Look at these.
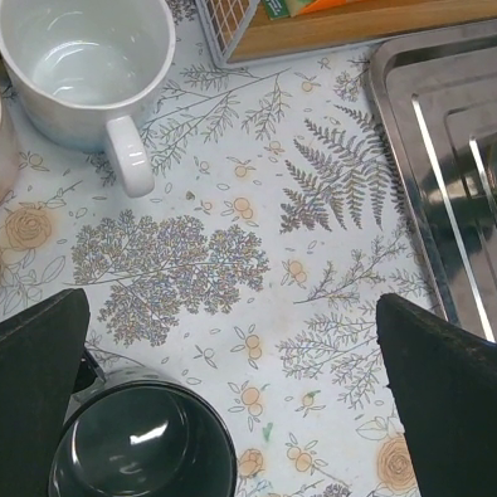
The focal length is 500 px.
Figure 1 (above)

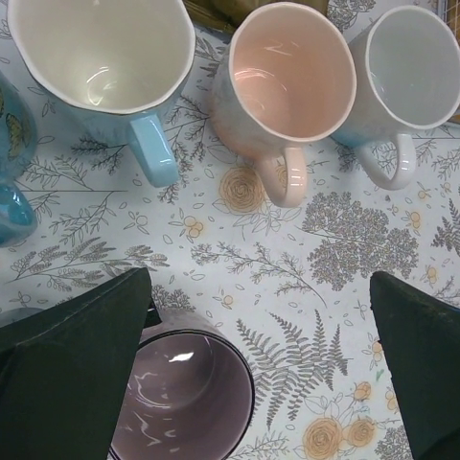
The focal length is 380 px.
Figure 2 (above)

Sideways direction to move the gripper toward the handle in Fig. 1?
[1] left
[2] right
1
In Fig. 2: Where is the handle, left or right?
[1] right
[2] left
2
